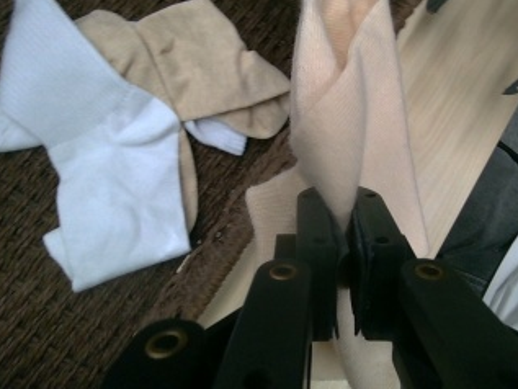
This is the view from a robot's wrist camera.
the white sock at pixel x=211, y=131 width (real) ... 0.020 m
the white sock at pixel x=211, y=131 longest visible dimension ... 0.044 m
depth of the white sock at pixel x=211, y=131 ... 0.266 m
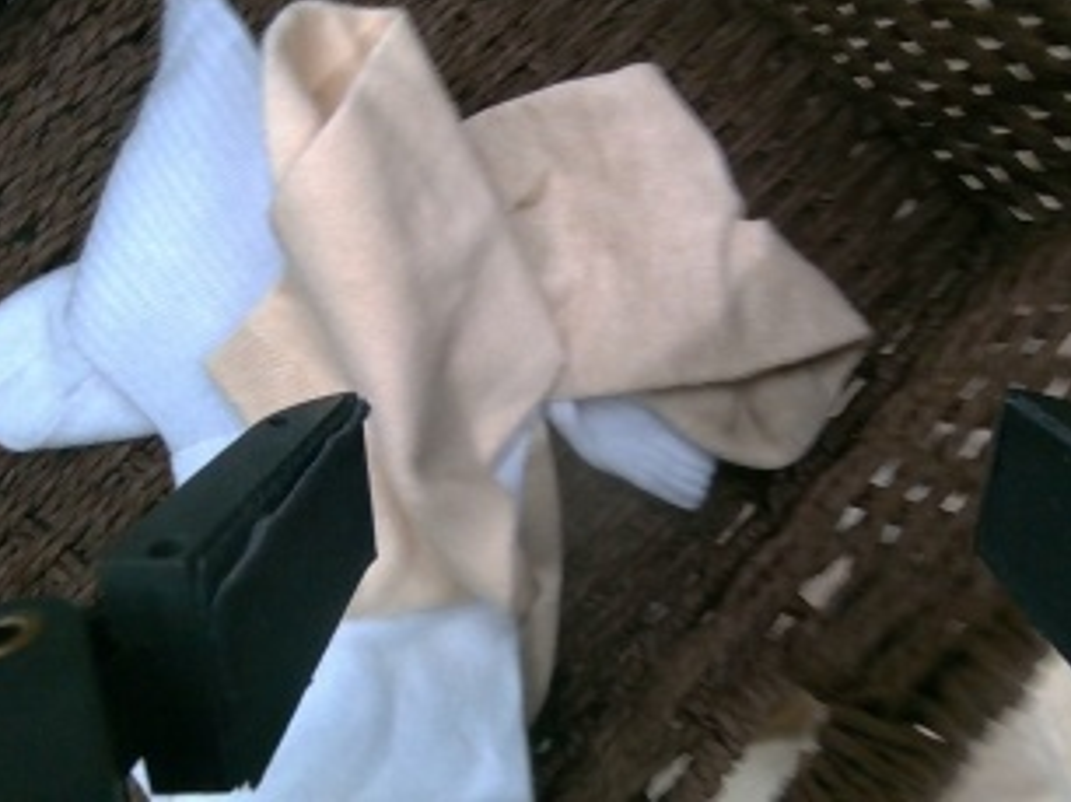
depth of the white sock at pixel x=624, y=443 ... 0.199 m
